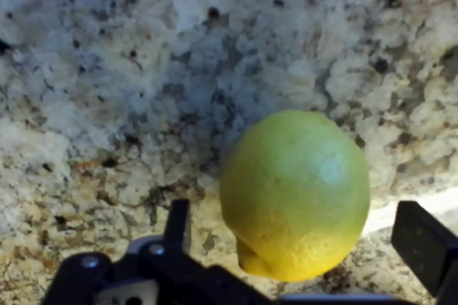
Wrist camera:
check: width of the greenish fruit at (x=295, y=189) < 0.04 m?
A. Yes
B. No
B
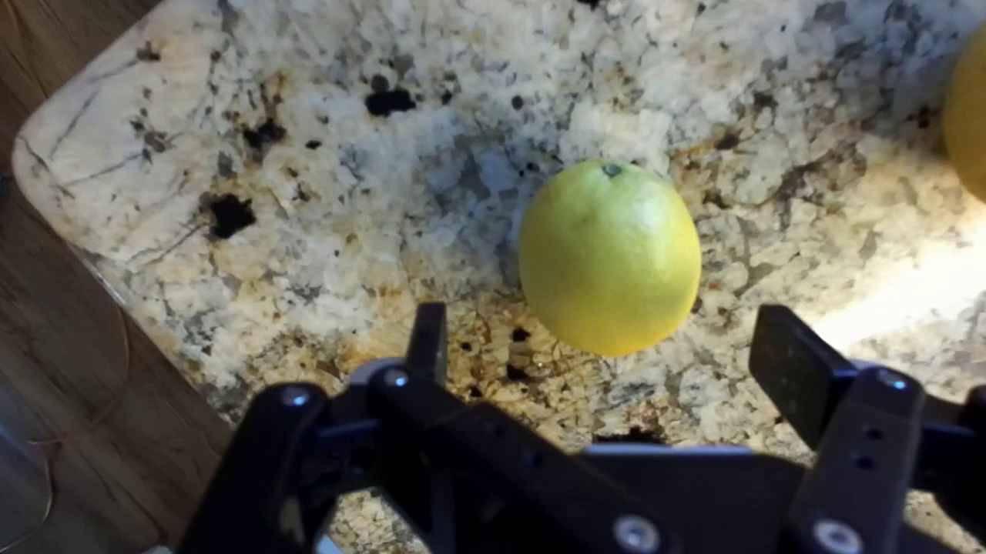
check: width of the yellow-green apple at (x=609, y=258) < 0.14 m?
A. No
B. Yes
B
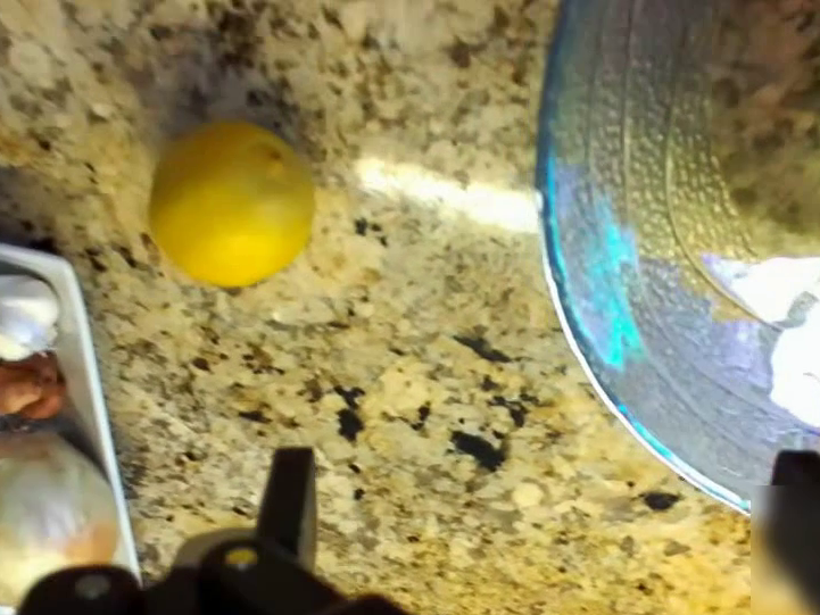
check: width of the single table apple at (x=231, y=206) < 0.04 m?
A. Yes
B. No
B
